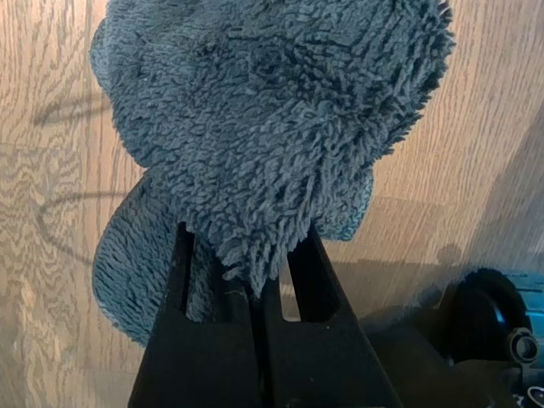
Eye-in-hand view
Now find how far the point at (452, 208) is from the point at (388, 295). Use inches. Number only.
5.1
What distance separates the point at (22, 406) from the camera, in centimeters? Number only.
65.4
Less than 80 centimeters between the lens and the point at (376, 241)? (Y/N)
Y
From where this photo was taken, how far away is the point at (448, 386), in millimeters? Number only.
433
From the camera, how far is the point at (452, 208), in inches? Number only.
22.6
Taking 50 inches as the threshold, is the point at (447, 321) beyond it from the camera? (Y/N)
N
